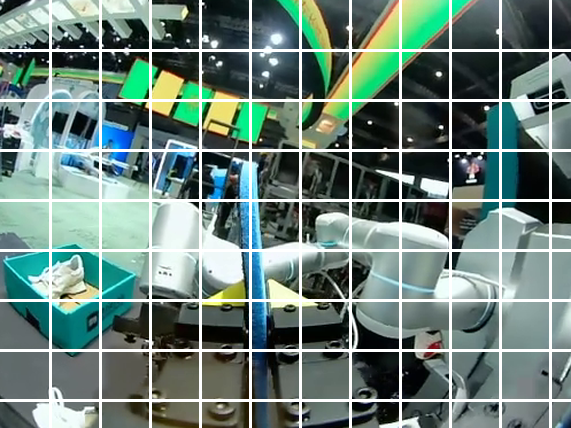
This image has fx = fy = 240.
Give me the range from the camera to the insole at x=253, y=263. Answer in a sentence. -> Along the camera's viewing axis, the insole at x=253, y=263 is 0.3 ft out.
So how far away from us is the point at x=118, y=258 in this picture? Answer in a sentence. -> From the viewpoint of this photo, the point at x=118, y=258 is 8.5 ft away.
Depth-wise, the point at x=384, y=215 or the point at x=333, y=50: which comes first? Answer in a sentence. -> Of the point at x=384, y=215 and the point at x=333, y=50, the shallower in depth is the point at x=384, y=215.
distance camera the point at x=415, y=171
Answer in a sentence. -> The depth of the point at x=415, y=171 is 22.5 ft.
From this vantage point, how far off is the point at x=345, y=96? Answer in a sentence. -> Measured from the camera, the point at x=345, y=96 is 17.9 ft away.
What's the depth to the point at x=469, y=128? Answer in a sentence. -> Measured from the camera, the point at x=469, y=128 is 16.9 ft away.
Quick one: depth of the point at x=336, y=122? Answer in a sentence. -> As far as I can tell, the point at x=336, y=122 is 21.7 ft from the camera.
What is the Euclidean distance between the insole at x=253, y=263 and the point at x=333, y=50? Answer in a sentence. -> As the crow flies, the insole at x=253, y=263 to the point at x=333, y=50 is 19.7 ft.
